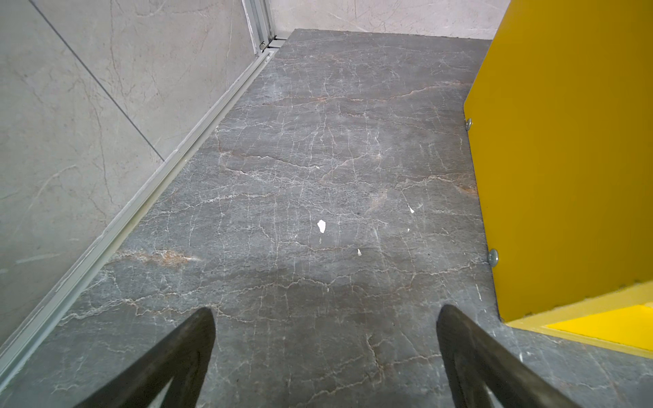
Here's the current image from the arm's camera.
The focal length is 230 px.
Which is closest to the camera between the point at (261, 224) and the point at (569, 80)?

the point at (569, 80)

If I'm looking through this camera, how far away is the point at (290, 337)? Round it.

14 centimeters

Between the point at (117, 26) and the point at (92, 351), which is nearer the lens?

the point at (92, 351)

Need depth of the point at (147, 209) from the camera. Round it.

20 centimeters

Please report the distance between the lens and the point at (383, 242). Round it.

17 centimeters

